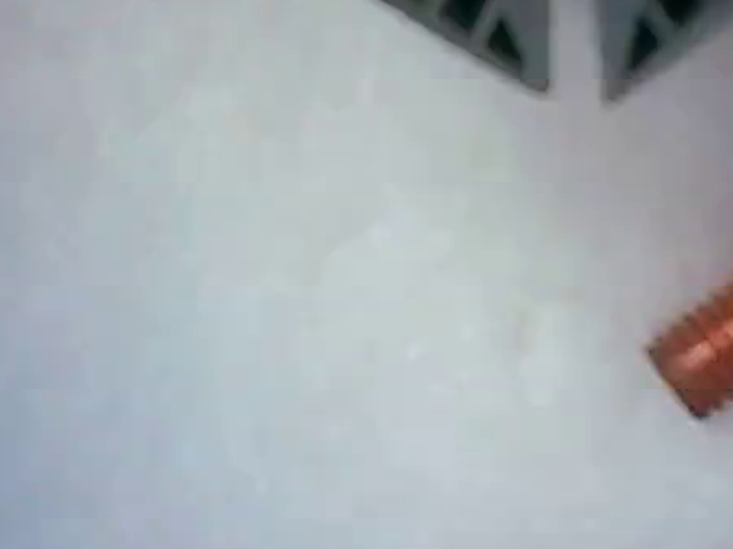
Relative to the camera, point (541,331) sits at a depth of 15.3 centimetres.
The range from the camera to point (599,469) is 15.3 centimetres.
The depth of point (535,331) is 15.3 centimetres.
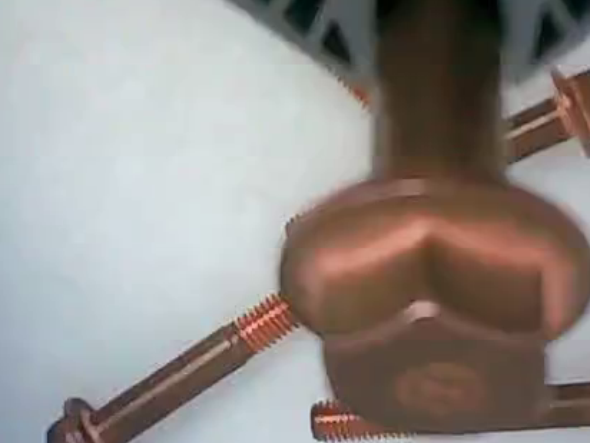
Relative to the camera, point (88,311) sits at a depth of 30.6 centimetres.
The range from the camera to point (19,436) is 29.8 centimetres.
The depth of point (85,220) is 31.3 centimetres.
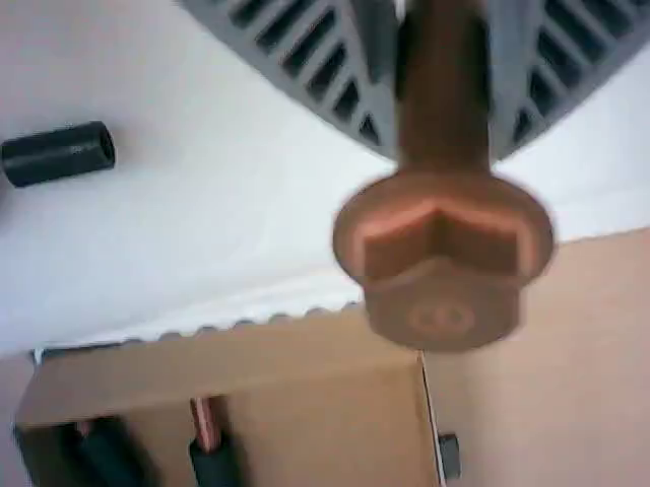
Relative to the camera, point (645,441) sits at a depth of 28.2 centimetres.
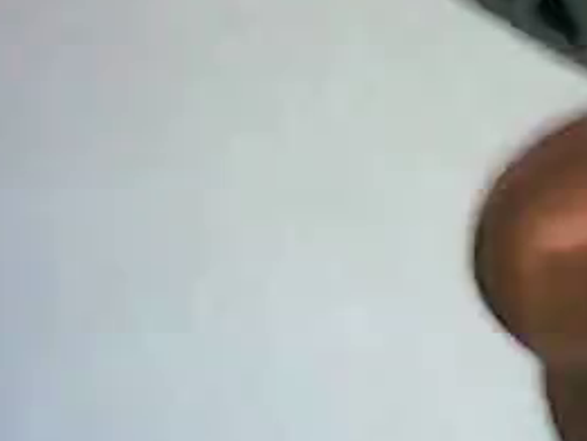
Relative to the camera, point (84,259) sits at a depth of 30.4 centimetres.
